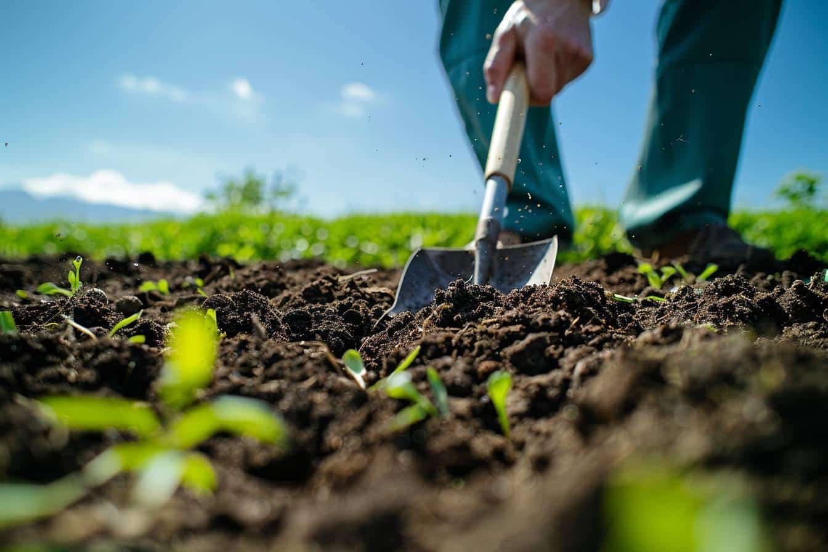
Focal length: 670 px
Operator: Exceeds 0.045 meters in width: the metal shovel shaft? Yes or no?
Robot: no
Operator: How wide should I open the fingers to get around the young plant sprout located at (499, 397), in metres?
Robot: 0.011 meters
Operator: gripper aperture needed for the wooden shovel handle, in metres?
Robot: 0.030 meters
